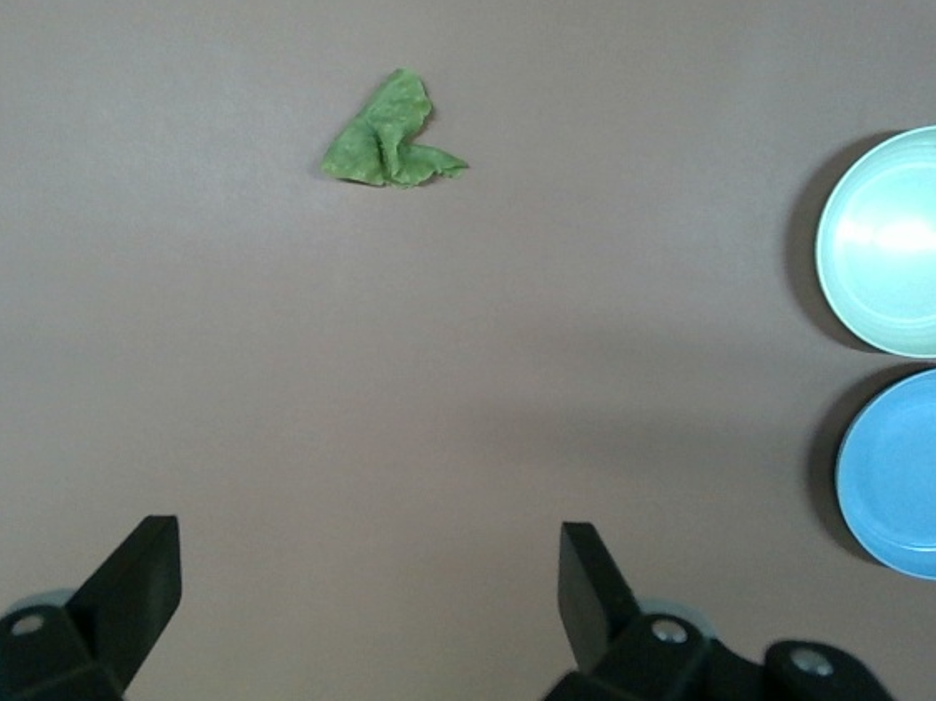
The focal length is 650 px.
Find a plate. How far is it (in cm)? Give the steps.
Location: (878, 230)
Opposite edges: (877, 147), (877, 347)
Size in the image = 347 − 147 = 200 px
Actual size ≈ 17.2 cm
Distance from the camera = focal length × actual size ÷ size in the image = 650 × 17.2 ÷ 200 = 55.9 cm
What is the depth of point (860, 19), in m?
0.55
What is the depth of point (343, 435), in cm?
60.9
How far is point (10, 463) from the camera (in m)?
0.63
